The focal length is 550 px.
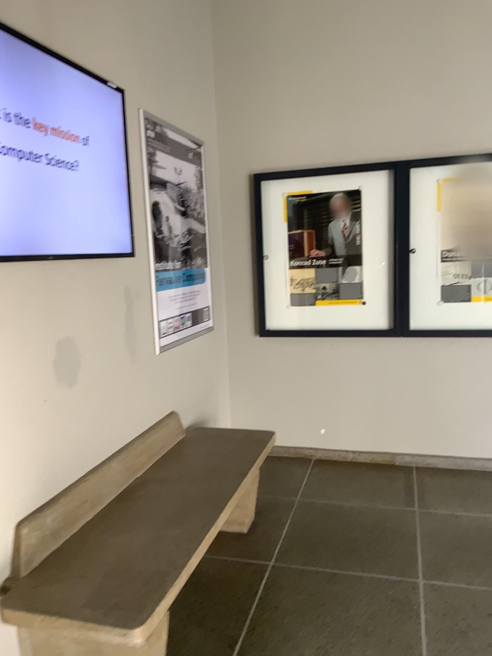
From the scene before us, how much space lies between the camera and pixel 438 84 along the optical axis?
336 cm

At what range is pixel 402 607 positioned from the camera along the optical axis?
7.40 feet

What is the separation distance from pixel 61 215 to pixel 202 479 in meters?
1.30

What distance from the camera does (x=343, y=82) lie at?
351 centimetres

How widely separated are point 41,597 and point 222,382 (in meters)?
2.34

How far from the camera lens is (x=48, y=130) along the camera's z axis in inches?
75.4

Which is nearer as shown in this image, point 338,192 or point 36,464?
point 36,464

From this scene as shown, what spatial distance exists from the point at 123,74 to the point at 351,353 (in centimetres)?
224

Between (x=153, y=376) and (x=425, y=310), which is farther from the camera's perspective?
(x=425, y=310)

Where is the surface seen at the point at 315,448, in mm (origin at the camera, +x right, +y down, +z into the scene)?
(485, 871, 3900)

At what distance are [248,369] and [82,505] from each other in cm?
197

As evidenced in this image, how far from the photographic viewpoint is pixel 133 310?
266 centimetres

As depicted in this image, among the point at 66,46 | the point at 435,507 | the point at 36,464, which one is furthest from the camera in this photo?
the point at 435,507

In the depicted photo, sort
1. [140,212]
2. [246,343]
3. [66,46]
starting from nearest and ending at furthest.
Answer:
[66,46]
[140,212]
[246,343]

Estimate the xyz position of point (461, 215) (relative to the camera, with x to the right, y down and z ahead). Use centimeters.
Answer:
(134, -69, 343)

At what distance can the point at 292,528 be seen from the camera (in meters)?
2.91

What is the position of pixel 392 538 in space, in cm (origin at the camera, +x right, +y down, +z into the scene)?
(74, 108, 279)

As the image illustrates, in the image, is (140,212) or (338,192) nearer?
(140,212)

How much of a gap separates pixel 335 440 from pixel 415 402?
62cm

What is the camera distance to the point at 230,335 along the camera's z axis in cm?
393

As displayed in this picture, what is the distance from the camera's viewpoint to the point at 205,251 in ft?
11.6

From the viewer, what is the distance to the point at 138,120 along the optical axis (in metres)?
2.69

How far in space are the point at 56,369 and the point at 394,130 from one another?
2.58 m
